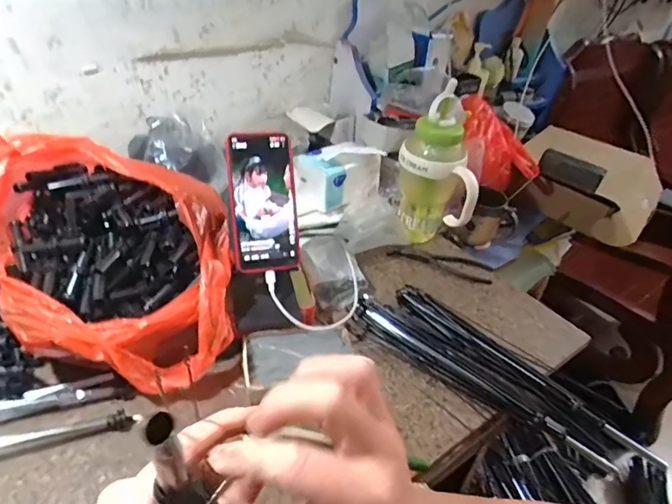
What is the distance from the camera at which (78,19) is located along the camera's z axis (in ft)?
2.142

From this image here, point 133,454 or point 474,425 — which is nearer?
point 133,454

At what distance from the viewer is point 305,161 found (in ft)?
2.710

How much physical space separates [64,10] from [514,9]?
1072mm

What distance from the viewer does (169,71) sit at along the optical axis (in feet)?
2.517

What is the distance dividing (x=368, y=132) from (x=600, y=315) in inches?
40.18

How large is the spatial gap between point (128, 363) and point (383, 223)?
436mm

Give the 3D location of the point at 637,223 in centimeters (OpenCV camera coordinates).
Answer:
(72.3, -6.7, 110.9)

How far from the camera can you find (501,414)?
55.4 cm

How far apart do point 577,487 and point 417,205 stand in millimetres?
848

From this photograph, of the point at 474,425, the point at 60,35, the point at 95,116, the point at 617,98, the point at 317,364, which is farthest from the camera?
the point at 617,98

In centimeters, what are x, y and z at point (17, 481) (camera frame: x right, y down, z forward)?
(-30.4, 21.9, 44.2)

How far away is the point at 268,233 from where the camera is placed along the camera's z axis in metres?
0.560

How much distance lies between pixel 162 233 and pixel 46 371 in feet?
0.692

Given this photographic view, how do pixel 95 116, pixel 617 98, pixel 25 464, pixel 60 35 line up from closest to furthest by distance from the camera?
pixel 25 464, pixel 60 35, pixel 95 116, pixel 617 98

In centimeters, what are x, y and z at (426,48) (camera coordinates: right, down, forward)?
(19.0, -42.9, 97.7)

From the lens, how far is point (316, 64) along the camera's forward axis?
93.8 cm

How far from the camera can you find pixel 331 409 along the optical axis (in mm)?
189

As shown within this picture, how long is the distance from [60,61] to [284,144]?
0.382m

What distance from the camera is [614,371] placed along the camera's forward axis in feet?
4.832

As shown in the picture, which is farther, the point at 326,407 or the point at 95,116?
the point at 95,116

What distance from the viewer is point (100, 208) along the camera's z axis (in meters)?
0.552

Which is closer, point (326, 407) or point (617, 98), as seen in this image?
point (326, 407)
